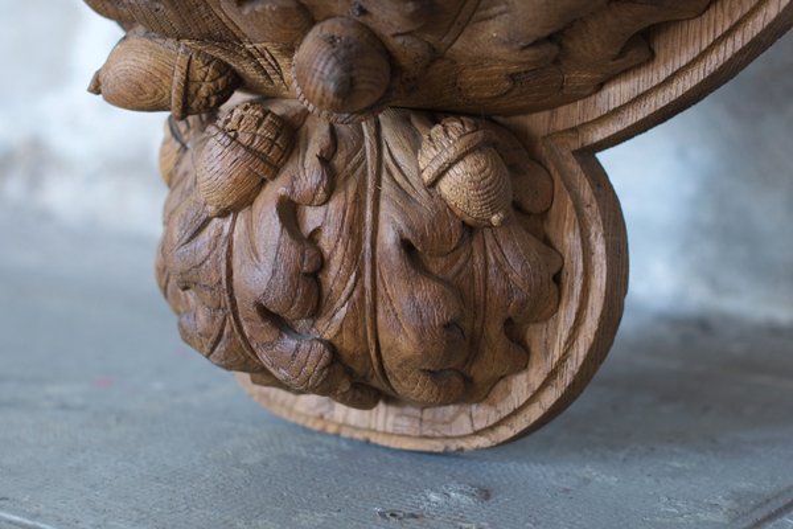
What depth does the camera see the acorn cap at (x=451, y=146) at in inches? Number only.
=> 19.2
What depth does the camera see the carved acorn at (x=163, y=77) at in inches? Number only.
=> 20.3
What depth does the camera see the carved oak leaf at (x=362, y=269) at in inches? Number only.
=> 19.5
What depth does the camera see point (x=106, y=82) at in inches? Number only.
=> 20.7
